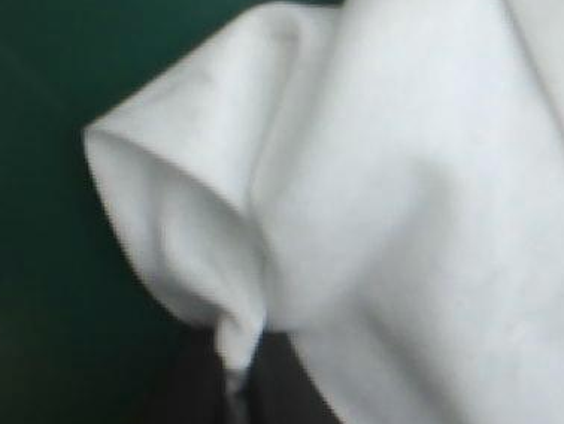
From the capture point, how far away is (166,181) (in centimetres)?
10.6

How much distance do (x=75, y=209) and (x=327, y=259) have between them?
41 millimetres

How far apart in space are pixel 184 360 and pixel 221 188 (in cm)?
2.5

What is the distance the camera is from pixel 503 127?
0.102 metres

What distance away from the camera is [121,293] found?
0.121 metres

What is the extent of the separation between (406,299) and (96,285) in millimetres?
50

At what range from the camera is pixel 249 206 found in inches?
4.08

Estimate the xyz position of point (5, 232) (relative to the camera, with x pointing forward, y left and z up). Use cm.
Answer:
(11.6, 4.4, -0.3)

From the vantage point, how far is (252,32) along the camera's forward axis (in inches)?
4.02

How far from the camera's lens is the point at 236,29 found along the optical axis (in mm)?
102

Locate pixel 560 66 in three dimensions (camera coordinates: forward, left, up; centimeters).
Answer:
(9.9, -3.6, 1.9)

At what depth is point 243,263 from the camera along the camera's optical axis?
10.9 centimetres

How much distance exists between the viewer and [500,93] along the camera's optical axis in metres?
0.101

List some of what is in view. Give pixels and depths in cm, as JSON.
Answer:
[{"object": "T-shirt", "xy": [208, 269], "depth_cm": 10.9}]

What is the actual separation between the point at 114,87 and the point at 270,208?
0.031 metres
